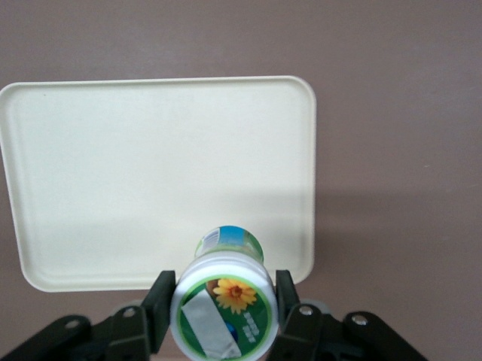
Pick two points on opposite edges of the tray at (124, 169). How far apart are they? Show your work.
Real size ~ 39.0 cm
Opposite edges: (8, 188), (314, 180)
Apparent size = sqrt((314 - 8)**2 + (188 - 180)**2) = 306 px
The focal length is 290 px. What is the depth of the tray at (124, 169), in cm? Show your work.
Distance from the camera = focal length * real size / apparent size = 290 * 39.0 / 306 = 37.0 cm
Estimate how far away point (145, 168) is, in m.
0.369
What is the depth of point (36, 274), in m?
0.390
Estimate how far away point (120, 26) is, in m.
0.341
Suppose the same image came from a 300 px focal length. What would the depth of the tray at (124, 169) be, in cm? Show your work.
Distance from the camera = focal length * real size / apparent size = 300 * 39.0 / 306 = 38.2 cm
